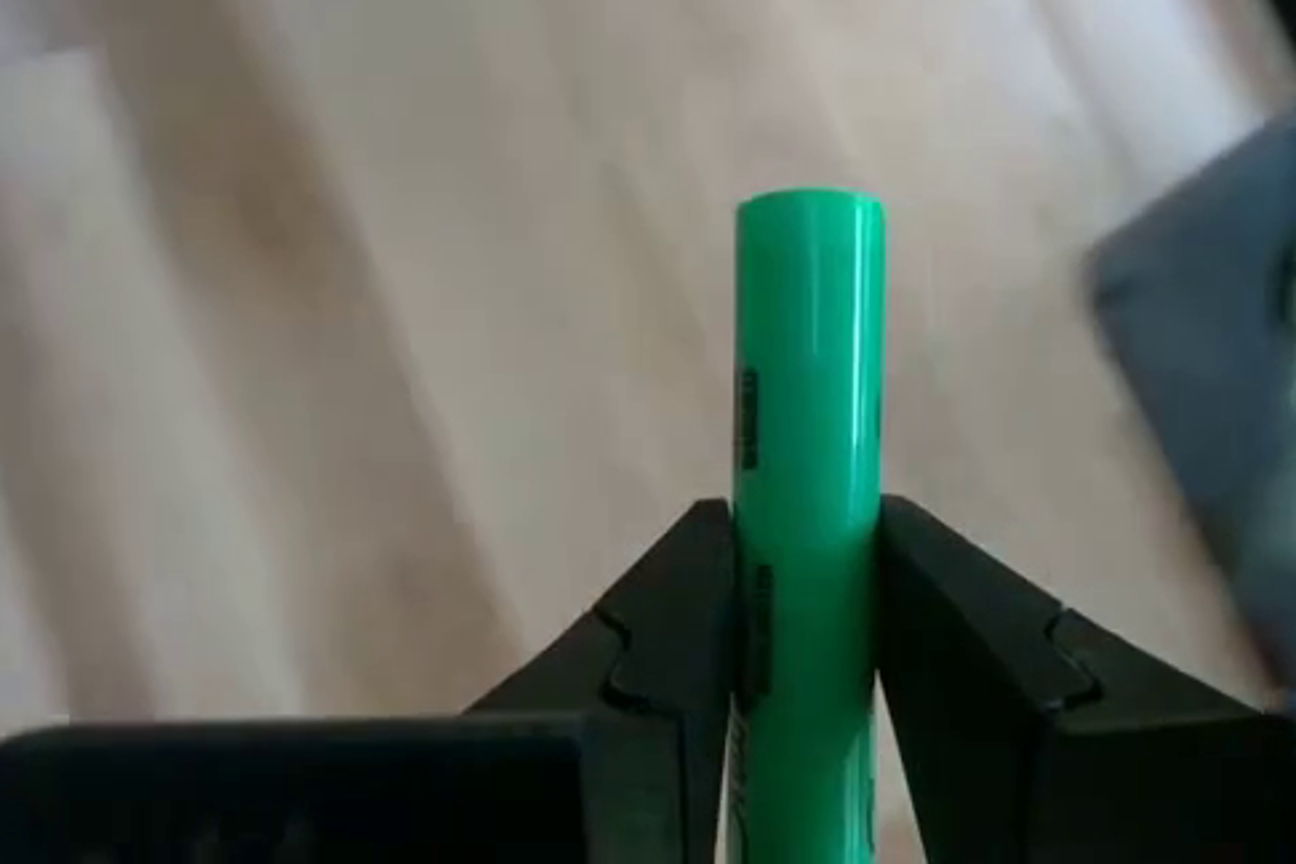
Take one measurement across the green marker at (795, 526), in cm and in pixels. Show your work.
Physical span: about 1.5 cm
Edge pixels: (734, 525), (875, 528)
Span in the image = sqrt((875 - 734)^2 + (528 - 525)^2) = 141 px
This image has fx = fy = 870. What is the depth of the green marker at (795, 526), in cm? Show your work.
Depth = focal length * physical span / span in the image = 870 * 1.5 / 141 = 9.3 cm
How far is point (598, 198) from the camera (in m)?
0.229
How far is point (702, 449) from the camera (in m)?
0.223
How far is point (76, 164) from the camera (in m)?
0.197
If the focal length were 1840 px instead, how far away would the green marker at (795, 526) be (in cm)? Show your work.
Depth = focal length * physical span / span in the image = 1840 * 1.5 / 141 = 19.6 cm
